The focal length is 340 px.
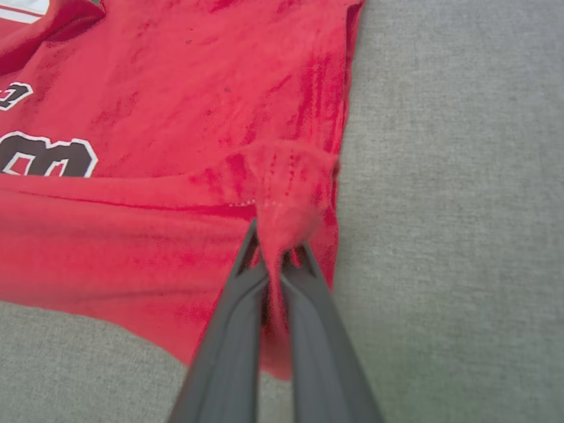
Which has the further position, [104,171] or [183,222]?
[104,171]

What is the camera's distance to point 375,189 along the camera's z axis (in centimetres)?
15.9

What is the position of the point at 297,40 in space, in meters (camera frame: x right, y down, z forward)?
(0.009, -0.103, 0.199)

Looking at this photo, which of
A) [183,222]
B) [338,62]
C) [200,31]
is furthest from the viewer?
[200,31]

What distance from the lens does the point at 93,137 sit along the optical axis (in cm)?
19.9

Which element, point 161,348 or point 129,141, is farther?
point 129,141

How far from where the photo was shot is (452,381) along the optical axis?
0.128 metres

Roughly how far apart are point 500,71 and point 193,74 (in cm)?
17.4

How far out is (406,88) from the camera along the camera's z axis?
180 millimetres

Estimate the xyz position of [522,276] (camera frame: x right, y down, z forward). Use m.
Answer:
(0.097, 0.026, 0.137)

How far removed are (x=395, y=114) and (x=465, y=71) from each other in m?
0.048

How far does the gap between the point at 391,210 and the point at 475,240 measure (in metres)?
0.036

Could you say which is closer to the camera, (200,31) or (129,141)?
(129,141)

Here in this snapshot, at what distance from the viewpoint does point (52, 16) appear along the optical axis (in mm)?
235

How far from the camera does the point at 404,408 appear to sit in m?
0.128

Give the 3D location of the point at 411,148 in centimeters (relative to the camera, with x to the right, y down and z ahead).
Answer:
(6.3, -3.1, 16.4)

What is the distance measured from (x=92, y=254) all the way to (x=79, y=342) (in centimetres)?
4.3

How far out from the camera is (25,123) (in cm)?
21.3

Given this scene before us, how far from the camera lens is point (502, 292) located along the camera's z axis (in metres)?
0.136

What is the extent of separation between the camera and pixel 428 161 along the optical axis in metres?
0.161

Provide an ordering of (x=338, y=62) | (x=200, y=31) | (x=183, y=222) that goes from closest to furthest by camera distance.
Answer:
(x=183, y=222)
(x=338, y=62)
(x=200, y=31)

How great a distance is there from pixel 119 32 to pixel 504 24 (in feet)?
0.820

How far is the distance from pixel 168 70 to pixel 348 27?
0.117m
